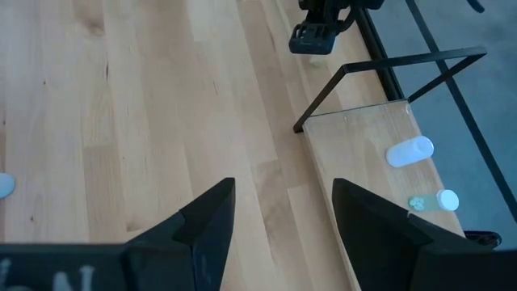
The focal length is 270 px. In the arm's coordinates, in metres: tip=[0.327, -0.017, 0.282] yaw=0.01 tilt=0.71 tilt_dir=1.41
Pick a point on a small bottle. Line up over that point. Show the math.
Small bottle: at (444, 200)
Going straight down, the gripper lands at: (234, 225)
Gap right in the picture: about 0.263 m
Gap up in the picture: about 0.028 m
Picture right, in the arm's axes = (cos(yaw), sin(yaw)) = (cos(0.01), sin(0.01)) = (1.000, 0.010)
Picture up, in the arm's axes = (-sin(yaw), cos(yaw)) = (-0.010, 1.000)
Move = gap right * picture right + gap up * picture up = 0.263 * (1.000, 0.010) + 0.028 * (-0.010, 1.000) = (0.263, 0.031) m
New position = tip + move = (0.327, -0.017) + (0.263, 0.031) = (0.590, 0.014) m
Distance to move = sqrt(0.263^2 + 0.031^2) = 0.265 m
Already lined up (within 0.02 m)? 0.265 >= 0.02, so no
